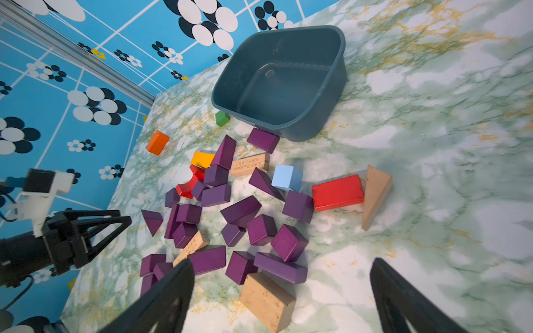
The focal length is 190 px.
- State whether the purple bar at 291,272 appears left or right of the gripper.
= right
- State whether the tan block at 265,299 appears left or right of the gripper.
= left
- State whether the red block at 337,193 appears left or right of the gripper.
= right
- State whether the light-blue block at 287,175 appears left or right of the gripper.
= right
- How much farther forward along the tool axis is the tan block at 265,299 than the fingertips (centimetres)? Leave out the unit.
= 6.1
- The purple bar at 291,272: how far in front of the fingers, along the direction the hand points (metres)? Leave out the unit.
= 0.071
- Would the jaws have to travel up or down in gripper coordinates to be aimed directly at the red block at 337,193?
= down
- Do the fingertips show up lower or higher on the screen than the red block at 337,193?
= lower
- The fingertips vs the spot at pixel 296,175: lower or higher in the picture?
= lower
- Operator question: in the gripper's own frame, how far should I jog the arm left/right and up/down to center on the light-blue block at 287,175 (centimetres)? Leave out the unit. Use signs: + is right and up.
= [1.3, -4.0]
